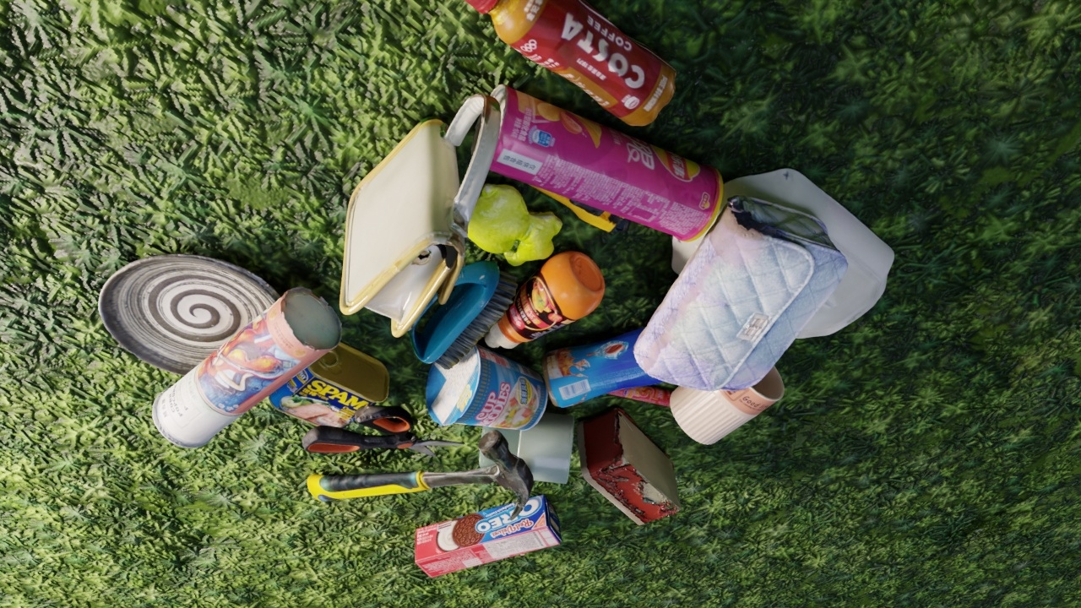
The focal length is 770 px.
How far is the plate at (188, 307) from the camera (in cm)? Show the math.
Opposite edges: (135, 355), (244, 268)
True size ≈ 13.9 cm
Size in the image = √((244 - 135)² + (355 - 268)²) = 139 px
Distance from the camera = focal length · true size / size in the image = 770 · 13.9 / 139 = 77.0 cm
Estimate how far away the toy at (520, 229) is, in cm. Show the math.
Opposite edges: (474, 206), (554, 248)
True size ≈ 8.4 cm
Size in the image = √((554 - 474)² + (248 - 206)²) = 90 px
Distance from the camera = focal length · true size / size in the image = 770 · 8.4 / 90 = 71.9 cm
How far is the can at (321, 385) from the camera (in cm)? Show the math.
Opposite edges: (296, 417), (377, 360)
True size ≈ 10.8 cm
Size in the image = √((377 - 296)² + (417 - 360)²) = 99 px
Distance from the camera = focal length · true size / size in the image = 770 · 10.8 / 99 = 84.0 cm
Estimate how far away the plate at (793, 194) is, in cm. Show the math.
Opposite edges: (724, 192), (887, 280)
True size ≈ 19.1 cm
Size in the image = √((887 - 724)² + (280 - 192)²) = 185 px
Distance from the camera = focal length · true size / size in the image = 770 · 19.1 / 185 = 79.5 cm
